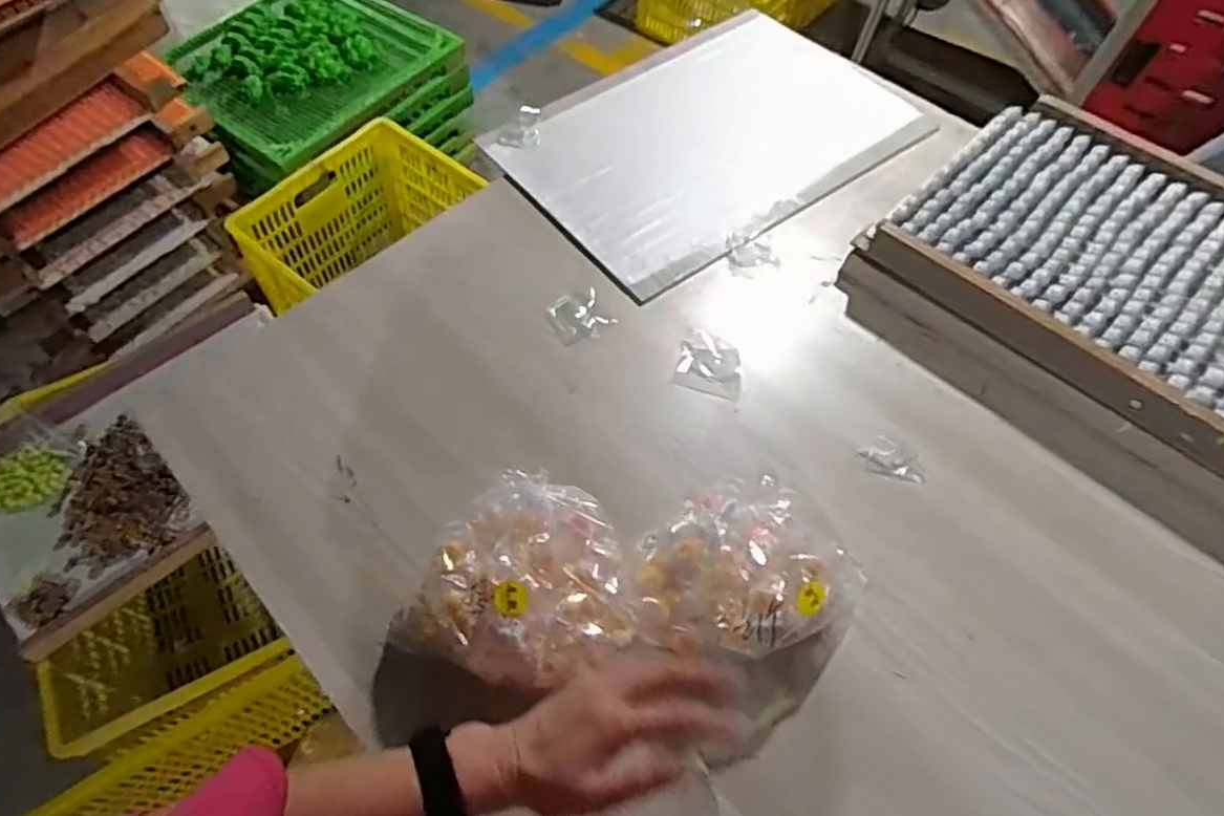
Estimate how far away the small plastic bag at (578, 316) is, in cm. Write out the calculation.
Edges: (548, 322), (596, 291)
Real span: about 7.4 cm
Span in pixels = sqrt((596 - 548)^2 + (322 - 291)^2) = 57 px
Focal length: about 720 px
Depth = focal length * real span / span in pixels = 720 * 7.4 / 57 = 93.5 cm
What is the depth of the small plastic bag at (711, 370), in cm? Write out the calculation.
Edges: (675, 364), (743, 386)
Real span: about 8.7 cm
Span in pixels = sqrt((743 - 675)^2 + (386 - 364)^2) = 71 px
Depth = focal length * real span / span in pixels = 720 * 8.7 / 71 = 88.2 cm
